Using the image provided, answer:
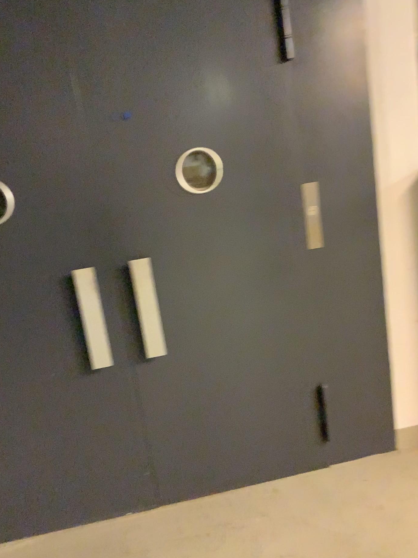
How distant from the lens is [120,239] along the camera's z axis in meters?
2.09

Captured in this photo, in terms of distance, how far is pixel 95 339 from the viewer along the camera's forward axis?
7.00 feet

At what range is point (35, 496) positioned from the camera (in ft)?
7.42

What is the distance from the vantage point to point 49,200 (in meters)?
2.01

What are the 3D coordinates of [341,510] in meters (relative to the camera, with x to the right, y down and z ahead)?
(0.58, 1.02, 2.14)

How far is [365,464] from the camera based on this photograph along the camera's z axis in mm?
2410

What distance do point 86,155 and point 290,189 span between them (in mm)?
893

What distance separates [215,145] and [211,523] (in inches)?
65.7

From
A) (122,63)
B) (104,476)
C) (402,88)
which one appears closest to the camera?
(122,63)

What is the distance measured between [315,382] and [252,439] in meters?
0.42

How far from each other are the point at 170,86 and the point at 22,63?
1.92 feet

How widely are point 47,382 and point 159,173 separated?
1.05 meters

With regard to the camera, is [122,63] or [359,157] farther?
[359,157]

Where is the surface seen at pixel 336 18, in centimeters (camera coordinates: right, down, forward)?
(54, -110, 203)

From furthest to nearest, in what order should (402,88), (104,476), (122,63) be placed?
(104,476), (402,88), (122,63)

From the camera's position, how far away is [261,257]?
2193 millimetres

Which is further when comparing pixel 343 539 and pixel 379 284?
pixel 379 284

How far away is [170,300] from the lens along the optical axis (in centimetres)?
218

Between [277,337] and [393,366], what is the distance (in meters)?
0.63

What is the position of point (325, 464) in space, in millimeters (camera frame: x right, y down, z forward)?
(585, 935, 2447)

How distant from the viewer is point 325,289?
2270 mm

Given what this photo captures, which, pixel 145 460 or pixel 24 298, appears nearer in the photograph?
pixel 24 298

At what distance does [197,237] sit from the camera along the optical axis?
2.14 m
